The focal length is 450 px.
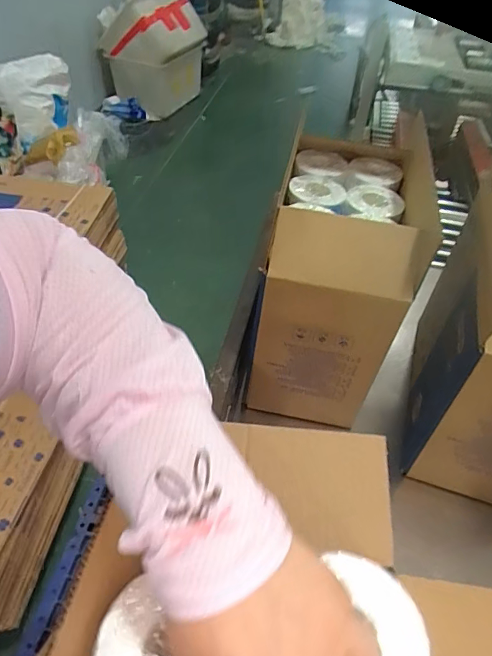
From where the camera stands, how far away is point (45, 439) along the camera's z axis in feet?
3.72

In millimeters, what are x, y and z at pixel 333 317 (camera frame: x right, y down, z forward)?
(126, -16, 653)

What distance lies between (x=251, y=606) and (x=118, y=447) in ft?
0.32

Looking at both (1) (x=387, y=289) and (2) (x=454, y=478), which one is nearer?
(1) (x=387, y=289)

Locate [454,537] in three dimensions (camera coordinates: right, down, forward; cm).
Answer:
(36.9, 37.1, 80.2)

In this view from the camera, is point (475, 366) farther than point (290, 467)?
Yes

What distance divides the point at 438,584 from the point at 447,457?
14.67 inches

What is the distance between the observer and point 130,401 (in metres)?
0.23

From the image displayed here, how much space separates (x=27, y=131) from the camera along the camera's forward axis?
2.14m

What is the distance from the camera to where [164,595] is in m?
0.20

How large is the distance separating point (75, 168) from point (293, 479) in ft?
6.76

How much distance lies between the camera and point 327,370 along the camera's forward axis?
2.427 feet

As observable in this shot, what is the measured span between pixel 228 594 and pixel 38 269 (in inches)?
7.52

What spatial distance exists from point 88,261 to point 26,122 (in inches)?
88.93

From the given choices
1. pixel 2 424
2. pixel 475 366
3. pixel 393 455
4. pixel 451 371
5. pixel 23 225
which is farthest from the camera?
pixel 2 424

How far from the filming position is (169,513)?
0.667 ft

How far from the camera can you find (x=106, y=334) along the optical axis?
245 mm

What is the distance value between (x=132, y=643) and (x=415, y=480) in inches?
24.96

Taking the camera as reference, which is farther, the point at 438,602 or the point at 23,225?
the point at 438,602

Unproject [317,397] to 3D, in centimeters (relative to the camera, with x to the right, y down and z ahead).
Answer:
(12.6, 12.3, 80.1)

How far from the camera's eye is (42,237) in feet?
0.87

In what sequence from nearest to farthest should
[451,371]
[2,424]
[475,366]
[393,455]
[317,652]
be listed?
1. [317,652]
2. [475,366]
3. [451,371]
4. [393,455]
5. [2,424]

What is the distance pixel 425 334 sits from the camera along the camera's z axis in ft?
3.03
